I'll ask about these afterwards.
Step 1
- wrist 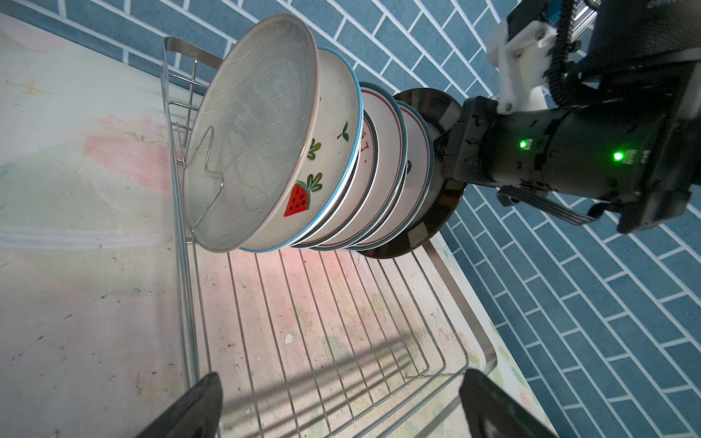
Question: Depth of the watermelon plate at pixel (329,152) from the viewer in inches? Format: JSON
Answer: {"result_in": 7.9}

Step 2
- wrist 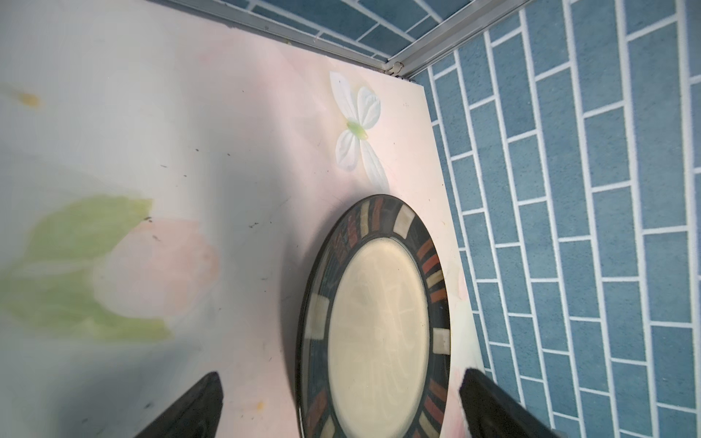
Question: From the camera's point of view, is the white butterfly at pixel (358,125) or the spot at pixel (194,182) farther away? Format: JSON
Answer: {"result": "white butterfly at pixel (358,125)"}

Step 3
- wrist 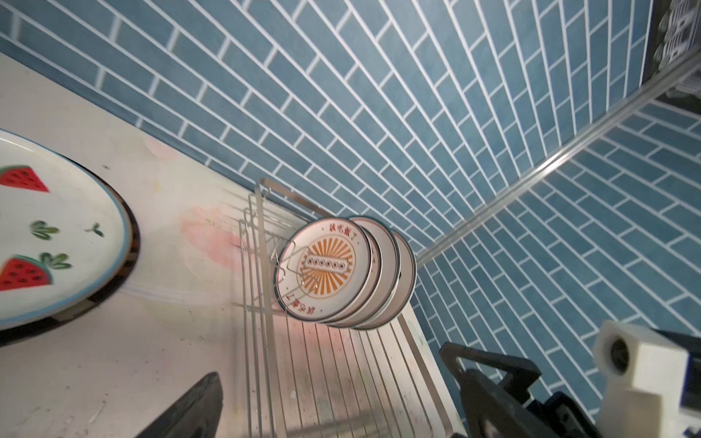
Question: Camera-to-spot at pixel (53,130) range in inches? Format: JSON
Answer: {"result_in": 13.0}

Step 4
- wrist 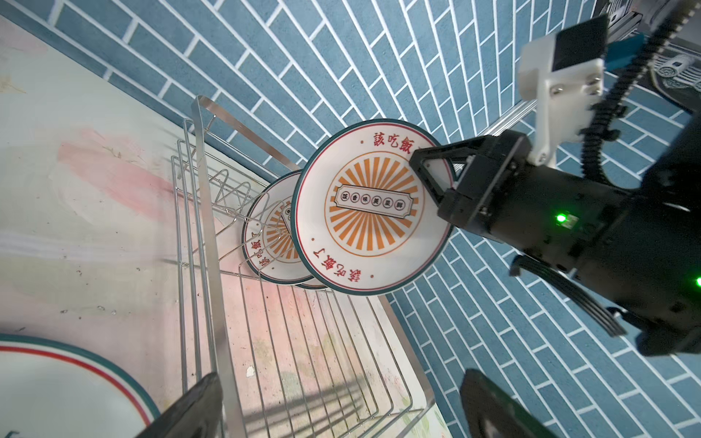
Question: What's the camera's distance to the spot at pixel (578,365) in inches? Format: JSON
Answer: {"result_in": 22.1}

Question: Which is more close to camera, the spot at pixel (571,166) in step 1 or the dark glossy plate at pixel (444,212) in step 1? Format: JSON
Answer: {"result": "spot at pixel (571,166) in step 1"}

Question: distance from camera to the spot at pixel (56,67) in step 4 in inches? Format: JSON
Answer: {"result_in": 12.1}

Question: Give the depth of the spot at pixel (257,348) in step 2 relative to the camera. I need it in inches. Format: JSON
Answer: {"result_in": 5.3}

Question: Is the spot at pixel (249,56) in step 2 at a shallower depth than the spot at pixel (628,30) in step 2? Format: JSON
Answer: {"result": true}

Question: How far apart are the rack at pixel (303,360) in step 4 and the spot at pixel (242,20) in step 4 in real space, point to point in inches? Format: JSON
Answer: {"result_in": 19.4}

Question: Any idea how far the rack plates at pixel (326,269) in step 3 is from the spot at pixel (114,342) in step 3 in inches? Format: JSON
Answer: {"result_in": 10.6}

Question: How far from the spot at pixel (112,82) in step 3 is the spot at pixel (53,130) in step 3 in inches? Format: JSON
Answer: {"result_in": 5.2}

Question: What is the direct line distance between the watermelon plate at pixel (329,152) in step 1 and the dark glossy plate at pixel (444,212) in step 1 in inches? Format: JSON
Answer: {"result_in": 5.7}

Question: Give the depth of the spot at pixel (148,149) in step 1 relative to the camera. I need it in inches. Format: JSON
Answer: {"result_in": 11.9}

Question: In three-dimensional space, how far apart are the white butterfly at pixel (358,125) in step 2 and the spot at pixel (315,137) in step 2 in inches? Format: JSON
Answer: {"result_in": 2.6}

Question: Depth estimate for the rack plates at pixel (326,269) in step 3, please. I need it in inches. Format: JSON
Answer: {"result_in": 16.5}

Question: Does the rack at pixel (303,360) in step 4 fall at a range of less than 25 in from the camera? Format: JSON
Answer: {"result": true}

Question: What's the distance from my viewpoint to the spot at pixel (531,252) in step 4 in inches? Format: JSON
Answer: {"result_in": 6.1}

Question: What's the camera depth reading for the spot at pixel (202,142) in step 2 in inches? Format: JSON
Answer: {"result_in": 5.0}

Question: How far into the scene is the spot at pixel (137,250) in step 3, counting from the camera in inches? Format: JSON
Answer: {"result_in": 11.5}

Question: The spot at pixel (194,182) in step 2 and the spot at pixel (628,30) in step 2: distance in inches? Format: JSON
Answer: {"result_in": 18.3}

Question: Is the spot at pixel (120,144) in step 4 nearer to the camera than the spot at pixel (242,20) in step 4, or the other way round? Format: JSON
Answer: {"result": "spot at pixel (120,144) in step 4"}

